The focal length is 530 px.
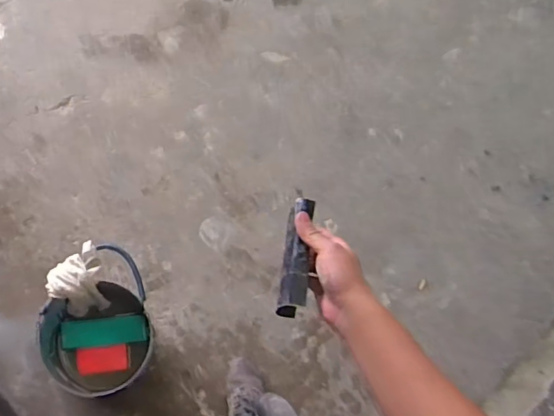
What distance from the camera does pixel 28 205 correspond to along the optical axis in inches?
64.43

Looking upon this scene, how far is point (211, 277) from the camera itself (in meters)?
1.673

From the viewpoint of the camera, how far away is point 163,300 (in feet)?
5.362

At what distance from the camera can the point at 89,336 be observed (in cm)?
139.6

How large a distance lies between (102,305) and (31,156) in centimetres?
65.3

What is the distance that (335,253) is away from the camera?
2.090 feet

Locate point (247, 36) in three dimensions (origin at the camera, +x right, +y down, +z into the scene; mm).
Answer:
(-114, -624, 1946)

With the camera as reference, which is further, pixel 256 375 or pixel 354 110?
pixel 354 110

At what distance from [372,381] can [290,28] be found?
1.637m

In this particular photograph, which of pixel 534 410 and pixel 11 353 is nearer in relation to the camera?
pixel 11 353

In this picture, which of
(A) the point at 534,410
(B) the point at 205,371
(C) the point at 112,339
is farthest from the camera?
(A) the point at 534,410

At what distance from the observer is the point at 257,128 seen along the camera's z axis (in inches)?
73.40

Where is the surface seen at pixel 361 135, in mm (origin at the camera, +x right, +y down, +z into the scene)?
(294, -263, 2011)

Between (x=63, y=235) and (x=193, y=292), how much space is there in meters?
0.456

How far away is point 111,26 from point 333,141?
2.991 ft

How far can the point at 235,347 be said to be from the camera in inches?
65.77

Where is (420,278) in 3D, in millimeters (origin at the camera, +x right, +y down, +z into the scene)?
(461, 235, 1861)

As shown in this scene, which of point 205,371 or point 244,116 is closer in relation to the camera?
point 205,371

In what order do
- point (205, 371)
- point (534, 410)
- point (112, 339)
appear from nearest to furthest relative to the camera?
point (112, 339) → point (205, 371) → point (534, 410)

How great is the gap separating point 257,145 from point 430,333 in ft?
2.765

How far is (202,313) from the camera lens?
5.451ft

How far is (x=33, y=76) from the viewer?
175.8 cm

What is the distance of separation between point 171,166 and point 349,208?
0.628m
